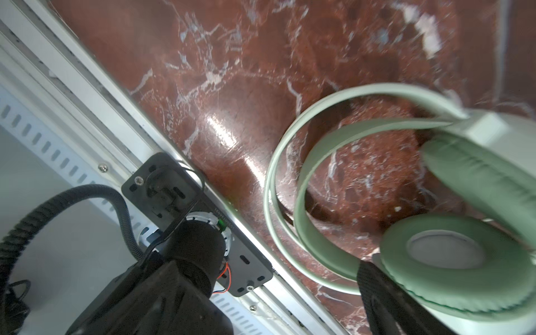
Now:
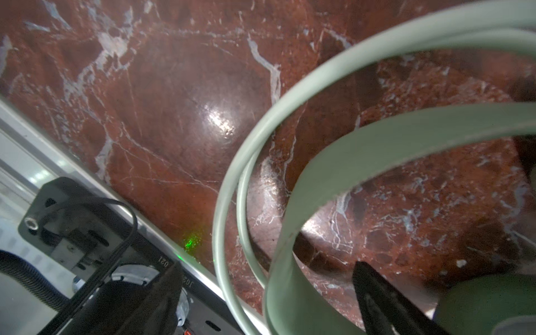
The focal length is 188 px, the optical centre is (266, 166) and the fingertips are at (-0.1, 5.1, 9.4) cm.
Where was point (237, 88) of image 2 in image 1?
[278, 105]
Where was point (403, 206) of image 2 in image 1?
[364, 172]
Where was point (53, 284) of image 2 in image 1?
[132, 229]
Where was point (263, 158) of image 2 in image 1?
[289, 143]
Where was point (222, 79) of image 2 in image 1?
[271, 100]
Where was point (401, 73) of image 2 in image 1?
[360, 101]
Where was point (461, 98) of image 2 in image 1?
[389, 114]
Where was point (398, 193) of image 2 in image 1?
[361, 164]
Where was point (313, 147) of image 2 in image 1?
[317, 137]
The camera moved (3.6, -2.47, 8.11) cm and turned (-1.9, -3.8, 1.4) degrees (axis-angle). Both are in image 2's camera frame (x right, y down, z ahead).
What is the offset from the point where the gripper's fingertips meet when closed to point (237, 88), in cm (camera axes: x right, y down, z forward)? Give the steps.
Match in image 1: (278, 105)
Lens distortion: small
With the camera's turn undone = (278, 105) rotated by (1.9, 3.8, -1.4) degrees = (289, 97)
Parallax in x = 289 − 237 = 52 px
Pixels from centre = 289 − 266 = 23 px
Depth = (focal length × move right − pixels from centre × move ahead) ÷ parallax = (188 × 3.6 − 23 × 8.11) ÷ 52 = (676.8 − 186.53) ÷ 52 = 490.27 ÷ 52 = 9.4 cm
Right of the camera ≈ -1.5 cm
Down from the camera ≈ -3.7 cm
From the fingertips = (right, down, depth) − fingertips = (-1.5, -3.7, 9.4) − (-0.1, 5.1, 9.4) = (-1.4, -8.8, 0.0) cm
Between the fingers? no
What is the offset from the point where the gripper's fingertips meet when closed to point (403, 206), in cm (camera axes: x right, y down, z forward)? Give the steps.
Match in image 1: (364, 172)
Lens distortion: small
With the camera's turn undone = (364, 172) rotated by (1.9, 3.8, -1.4) degrees = (380, 163)
Parallax in y = 163 − 206 = -43 px
Pixels from centre = 163 − 166 = -3 px
Depth = (focal length × move down − pixels from centre × move ahead) ÷ parallax = (188 × (-2.47) − (-3) × 8.11) ÷ (-43) = (-464.36 − (-24.33)) ÷ (-43) = -440.03 ÷ (-43) = 10.2 cm
Right of the camera ≈ 7.4 cm
Down from the camera ≈ 2.0 cm
From the fingertips = (right, down, depth) − fingertips = (7.4, 2.0, 10.2) − (-0.1, 5.1, 9.4) = (7.5, -3.1, 0.8) cm
Between the fingers? no
